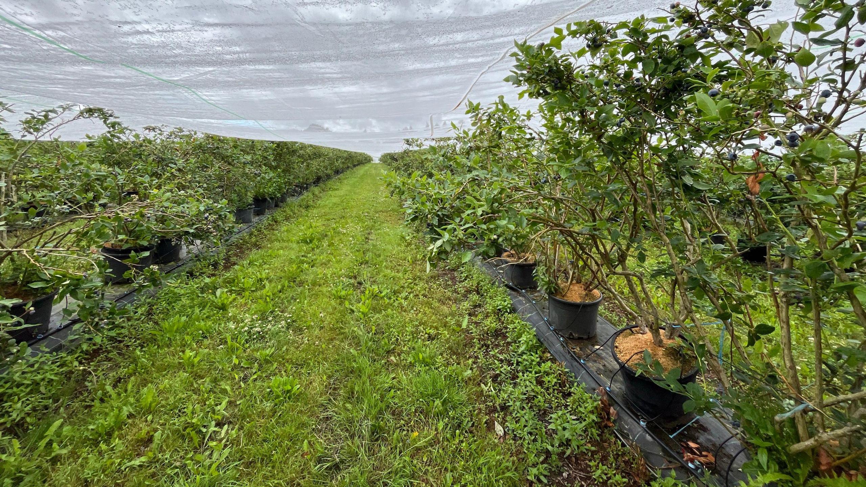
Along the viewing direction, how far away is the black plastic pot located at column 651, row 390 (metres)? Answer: 1.509 m
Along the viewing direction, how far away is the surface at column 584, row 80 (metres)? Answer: 1.307 m
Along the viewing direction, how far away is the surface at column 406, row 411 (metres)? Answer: 1.691 m
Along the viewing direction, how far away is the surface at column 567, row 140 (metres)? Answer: 1.423 m
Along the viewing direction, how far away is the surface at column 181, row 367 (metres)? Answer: 1.860 m
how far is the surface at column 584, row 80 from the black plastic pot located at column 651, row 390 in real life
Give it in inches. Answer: 49.2 in
